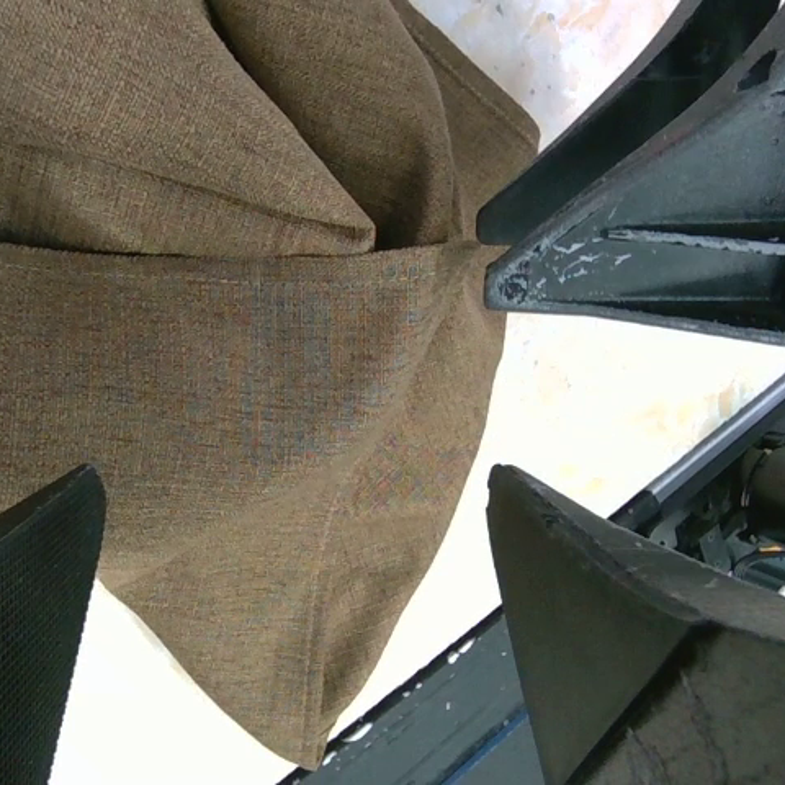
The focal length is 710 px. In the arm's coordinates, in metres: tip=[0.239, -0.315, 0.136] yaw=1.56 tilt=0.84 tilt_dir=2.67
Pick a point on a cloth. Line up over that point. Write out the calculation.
Cloth: at (79, 221)
Going straight down, the gripper lands at: (205, 435)
Offset right in the image: about -0.030 m
Offset up in the image: about 0.059 m
Image right, in the arm's axes = (cos(yaw), sin(yaw)) = (cos(1.56), sin(1.56)) = (0.011, 1.000)
Image up, in the arm's axes = (-sin(yaw), cos(yaw)) = (-1.000, 0.011)
Move = offset right * image right + offset up * image up = -0.030 * (0.011, 1.000) + 0.059 * (-1.000, 0.011) = (-0.059, -0.029) m
Target = tip + move = (0.239, -0.315) + (-0.059, -0.029) = (0.180, -0.344) m
Length of the move = sqrt((-0.059)^2 + (-0.029)^2) = 0.066 m
Lined up before the move (within 0.02 m)? 0.066 >= 0.02, so no
